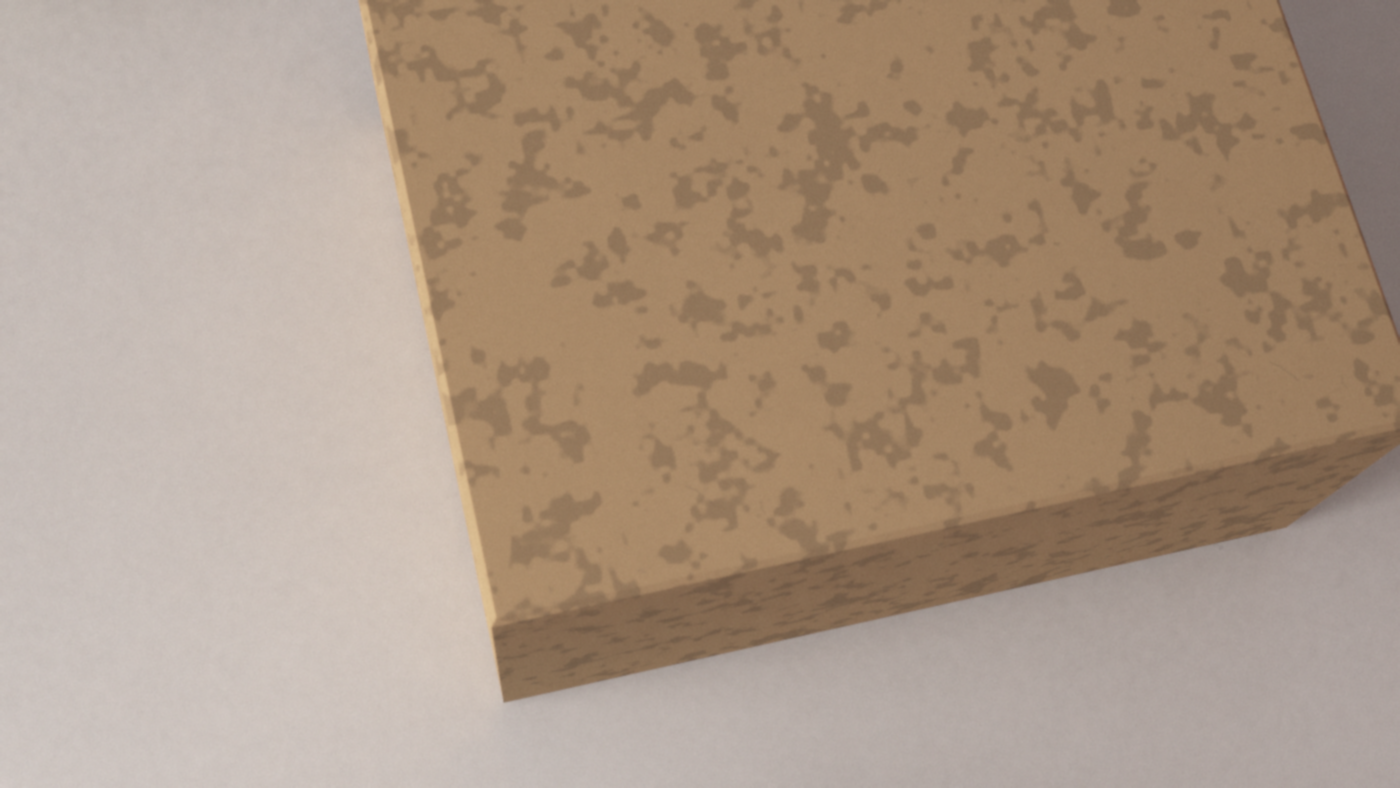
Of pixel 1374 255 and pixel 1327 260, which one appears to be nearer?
pixel 1327 260

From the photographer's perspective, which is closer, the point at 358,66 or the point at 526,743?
the point at 526,743

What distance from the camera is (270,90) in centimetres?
31.1

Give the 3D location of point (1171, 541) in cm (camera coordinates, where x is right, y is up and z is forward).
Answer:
(6.6, -2.1, 28.7)

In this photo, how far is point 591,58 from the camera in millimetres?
256

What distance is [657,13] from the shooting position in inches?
10.19

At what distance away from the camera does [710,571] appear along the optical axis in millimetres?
237

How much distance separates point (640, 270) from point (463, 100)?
0.103 feet

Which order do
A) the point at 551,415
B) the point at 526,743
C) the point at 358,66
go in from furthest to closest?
1. the point at 358,66
2. the point at 526,743
3. the point at 551,415

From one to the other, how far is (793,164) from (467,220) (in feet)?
0.134

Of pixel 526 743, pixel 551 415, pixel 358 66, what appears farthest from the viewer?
pixel 358 66

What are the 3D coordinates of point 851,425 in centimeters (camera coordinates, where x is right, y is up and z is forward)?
(1.8, -0.4, 24.4)

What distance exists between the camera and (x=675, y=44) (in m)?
0.258

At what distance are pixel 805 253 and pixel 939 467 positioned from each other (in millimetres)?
31

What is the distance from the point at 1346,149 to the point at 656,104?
0.409 ft

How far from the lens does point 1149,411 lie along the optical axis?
247 millimetres

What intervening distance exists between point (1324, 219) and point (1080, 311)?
3.4 centimetres

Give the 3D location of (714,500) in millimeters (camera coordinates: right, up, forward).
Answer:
(2, -12, 240)

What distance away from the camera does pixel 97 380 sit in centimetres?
29.5

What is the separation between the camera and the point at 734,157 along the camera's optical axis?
0.253 m

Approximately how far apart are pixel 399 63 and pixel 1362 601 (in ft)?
0.516

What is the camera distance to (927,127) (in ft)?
0.841
